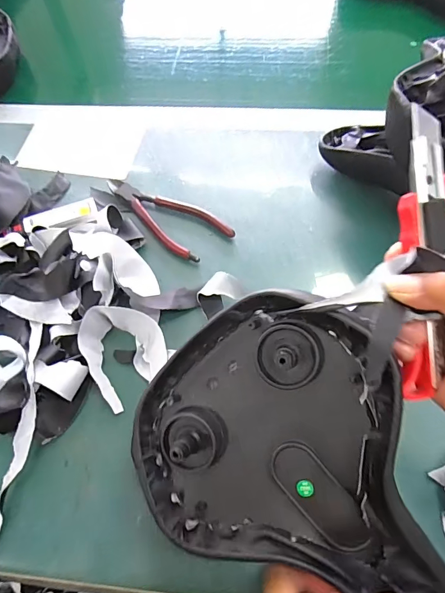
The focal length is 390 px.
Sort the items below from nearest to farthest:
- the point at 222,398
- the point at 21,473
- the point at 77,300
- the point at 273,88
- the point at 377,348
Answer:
the point at 377,348
the point at 222,398
the point at 21,473
the point at 77,300
the point at 273,88

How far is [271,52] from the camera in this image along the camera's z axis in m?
0.618

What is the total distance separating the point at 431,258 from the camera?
0.226 m

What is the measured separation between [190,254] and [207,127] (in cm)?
21.5

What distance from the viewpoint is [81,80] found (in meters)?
0.923

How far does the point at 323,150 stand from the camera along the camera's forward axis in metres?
0.448

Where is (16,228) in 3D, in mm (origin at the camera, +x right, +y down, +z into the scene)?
(-227, -74, 425)

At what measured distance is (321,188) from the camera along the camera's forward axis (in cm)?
45.5

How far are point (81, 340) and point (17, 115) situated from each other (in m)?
0.389

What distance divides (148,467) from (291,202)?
0.319m

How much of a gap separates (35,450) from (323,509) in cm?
23.0

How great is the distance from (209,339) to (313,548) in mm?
148

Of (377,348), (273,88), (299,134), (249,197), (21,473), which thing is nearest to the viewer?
(377,348)

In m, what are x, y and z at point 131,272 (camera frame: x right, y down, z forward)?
(-0.095, -0.025, 0.404)

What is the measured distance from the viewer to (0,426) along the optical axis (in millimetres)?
316

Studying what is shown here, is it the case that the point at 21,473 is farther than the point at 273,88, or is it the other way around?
the point at 273,88

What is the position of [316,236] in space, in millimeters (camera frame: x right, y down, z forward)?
(100, -64, 421)

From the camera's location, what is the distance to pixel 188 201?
451mm

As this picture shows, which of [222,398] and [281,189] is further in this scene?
[281,189]

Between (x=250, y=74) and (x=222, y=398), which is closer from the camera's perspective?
(x=222, y=398)

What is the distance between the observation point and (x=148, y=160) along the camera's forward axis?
49.0 centimetres

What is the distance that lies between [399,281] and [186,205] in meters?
0.281

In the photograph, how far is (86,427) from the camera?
327 mm
